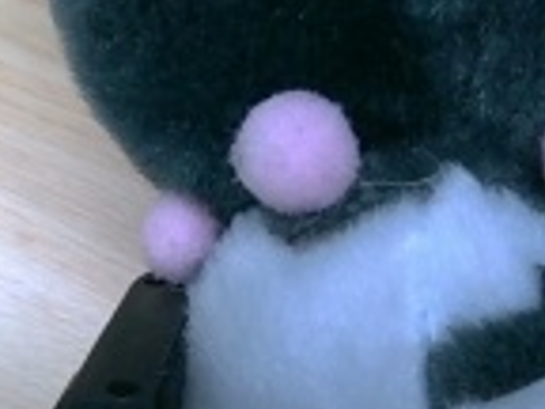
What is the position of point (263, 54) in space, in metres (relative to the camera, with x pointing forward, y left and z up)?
(0.072, 0.001, 0.013)

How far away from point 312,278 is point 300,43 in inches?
0.78

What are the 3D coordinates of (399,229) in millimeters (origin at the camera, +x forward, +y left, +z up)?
(68, -11, -2)

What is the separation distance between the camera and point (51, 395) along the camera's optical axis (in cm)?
14.2

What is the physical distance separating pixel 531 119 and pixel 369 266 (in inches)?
0.75

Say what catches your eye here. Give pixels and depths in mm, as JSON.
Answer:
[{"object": "small plush toy", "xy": [391, 32], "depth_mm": 69}]

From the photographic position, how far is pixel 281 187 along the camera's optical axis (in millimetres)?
70

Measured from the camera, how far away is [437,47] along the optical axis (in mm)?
69

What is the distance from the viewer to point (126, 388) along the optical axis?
0.247 feet

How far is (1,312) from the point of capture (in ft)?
0.47

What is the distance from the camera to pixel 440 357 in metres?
0.06

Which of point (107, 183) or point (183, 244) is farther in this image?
point (107, 183)

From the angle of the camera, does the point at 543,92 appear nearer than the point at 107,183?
Yes

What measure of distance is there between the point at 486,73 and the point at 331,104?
0.043 ft

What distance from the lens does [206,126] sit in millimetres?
76

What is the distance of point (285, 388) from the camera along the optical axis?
0.227ft

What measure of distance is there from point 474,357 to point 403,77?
0.079 feet
